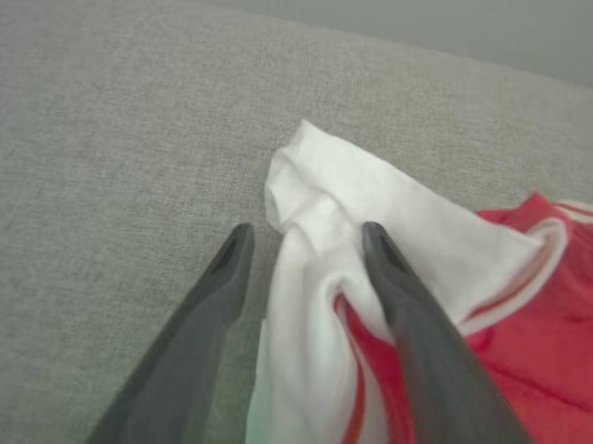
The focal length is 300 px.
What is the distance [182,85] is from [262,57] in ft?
0.141

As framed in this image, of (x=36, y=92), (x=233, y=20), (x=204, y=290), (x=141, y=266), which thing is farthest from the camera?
(x=233, y=20)

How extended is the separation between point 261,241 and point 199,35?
0.387 feet

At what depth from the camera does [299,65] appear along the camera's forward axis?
0.148 m

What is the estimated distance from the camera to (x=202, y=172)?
120 millimetres

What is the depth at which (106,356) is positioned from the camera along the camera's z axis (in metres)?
0.096

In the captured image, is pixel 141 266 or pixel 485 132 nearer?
pixel 141 266

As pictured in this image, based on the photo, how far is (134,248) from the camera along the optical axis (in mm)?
108

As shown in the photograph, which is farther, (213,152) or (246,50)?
(246,50)

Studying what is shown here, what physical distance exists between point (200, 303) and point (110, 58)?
0.443 feet

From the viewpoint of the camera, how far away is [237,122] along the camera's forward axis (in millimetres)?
130

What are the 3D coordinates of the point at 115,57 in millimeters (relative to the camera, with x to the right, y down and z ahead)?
(-88, -80, 140)

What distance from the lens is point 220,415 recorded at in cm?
9.3

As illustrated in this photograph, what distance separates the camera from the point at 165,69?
0.139 m

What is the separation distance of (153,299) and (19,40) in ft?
0.511

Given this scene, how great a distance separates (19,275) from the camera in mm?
102

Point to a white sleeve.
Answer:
(347, 185)

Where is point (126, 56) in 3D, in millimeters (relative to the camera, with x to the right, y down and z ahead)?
(-82, -81, 141)
